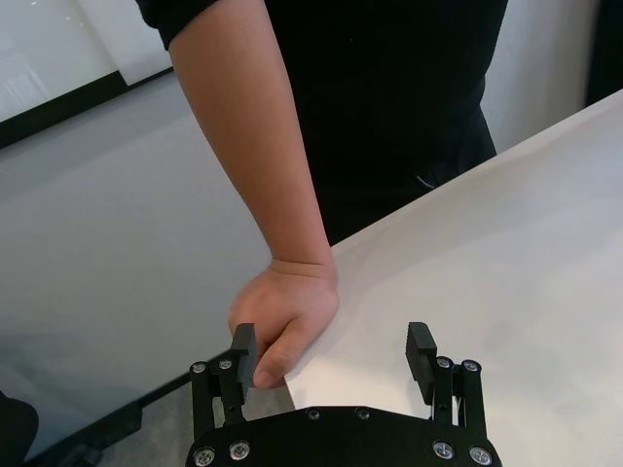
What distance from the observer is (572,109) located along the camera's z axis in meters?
1.555

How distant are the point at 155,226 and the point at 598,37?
1.732m

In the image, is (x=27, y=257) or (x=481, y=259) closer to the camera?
(x=481, y=259)

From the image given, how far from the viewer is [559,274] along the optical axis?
264 mm

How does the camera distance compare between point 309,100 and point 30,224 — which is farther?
point 30,224

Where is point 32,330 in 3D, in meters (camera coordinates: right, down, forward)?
(-0.897, 0.303, 1.236)

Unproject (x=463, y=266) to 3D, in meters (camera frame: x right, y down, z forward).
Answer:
(0.127, 0.023, 0.309)

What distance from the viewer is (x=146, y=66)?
1.013 metres

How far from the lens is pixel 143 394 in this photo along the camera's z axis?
1.478 metres

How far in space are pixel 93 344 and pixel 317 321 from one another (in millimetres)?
1312

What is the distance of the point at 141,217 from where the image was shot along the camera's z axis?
1.193 meters

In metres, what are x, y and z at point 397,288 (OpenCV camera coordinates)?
(0.076, 0.043, 0.319)

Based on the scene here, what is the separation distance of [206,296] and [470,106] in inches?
45.34

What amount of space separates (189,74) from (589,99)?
5.904 ft

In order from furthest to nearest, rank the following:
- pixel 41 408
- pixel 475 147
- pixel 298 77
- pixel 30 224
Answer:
pixel 41 408 > pixel 30 224 > pixel 475 147 > pixel 298 77

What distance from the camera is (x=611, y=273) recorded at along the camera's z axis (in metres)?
0.249

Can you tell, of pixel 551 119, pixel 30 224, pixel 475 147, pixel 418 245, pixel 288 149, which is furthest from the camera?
pixel 551 119

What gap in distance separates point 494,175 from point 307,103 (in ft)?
0.707

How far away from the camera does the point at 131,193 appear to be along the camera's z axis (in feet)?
3.780

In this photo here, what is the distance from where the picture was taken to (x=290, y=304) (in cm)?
29.7

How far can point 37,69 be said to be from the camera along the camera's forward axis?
0.945 meters

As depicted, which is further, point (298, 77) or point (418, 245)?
point (298, 77)

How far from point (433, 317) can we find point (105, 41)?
106.9cm
